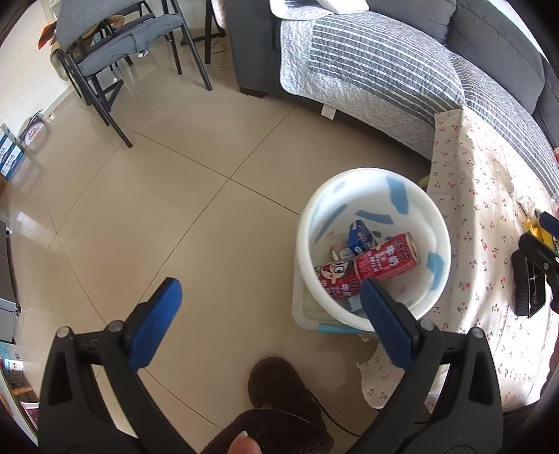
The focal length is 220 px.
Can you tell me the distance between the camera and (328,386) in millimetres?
378

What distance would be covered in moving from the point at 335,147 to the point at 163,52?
1.746 m

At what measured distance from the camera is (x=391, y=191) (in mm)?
249

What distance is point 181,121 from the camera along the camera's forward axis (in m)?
0.757

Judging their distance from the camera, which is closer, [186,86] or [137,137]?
[137,137]

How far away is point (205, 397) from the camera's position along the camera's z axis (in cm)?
37.0

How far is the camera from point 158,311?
0.079 metres

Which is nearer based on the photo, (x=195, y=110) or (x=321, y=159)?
(x=321, y=159)

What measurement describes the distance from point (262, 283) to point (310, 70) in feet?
1.992

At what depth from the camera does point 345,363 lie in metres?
0.400

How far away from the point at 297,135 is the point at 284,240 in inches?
14.44

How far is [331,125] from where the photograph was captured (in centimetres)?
69.8

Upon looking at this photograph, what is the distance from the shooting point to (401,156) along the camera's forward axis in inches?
24.88

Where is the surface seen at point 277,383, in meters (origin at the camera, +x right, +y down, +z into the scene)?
(0.014, 0.318, 0.328)

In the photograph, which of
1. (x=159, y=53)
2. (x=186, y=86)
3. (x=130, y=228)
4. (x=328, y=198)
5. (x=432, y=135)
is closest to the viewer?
(x=328, y=198)

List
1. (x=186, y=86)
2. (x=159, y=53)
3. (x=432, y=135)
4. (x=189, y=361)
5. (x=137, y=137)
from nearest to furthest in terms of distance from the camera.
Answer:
1. (x=189, y=361)
2. (x=432, y=135)
3. (x=137, y=137)
4. (x=186, y=86)
5. (x=159, y=53)

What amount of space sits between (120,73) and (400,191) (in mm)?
2185

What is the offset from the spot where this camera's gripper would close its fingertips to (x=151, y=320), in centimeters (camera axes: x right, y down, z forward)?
(-4.9, 0.7, -5.8)

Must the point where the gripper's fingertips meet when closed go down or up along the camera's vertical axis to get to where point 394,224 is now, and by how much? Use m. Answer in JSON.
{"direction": "up", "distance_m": 0.027}

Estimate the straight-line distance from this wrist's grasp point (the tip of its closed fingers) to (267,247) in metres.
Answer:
0.397

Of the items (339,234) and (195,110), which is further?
(195,110)

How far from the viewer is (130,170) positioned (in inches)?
26.22

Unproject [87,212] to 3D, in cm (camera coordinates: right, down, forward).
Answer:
(-69.6, -2.8, 60.1)

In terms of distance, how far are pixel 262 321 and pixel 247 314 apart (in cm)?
3.8

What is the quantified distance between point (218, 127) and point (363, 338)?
793 mm

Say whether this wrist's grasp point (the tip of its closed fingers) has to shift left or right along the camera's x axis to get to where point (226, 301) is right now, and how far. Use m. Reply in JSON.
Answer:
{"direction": "left", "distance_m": 0.104}

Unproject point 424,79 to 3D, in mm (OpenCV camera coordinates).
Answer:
(382, -348, 342)
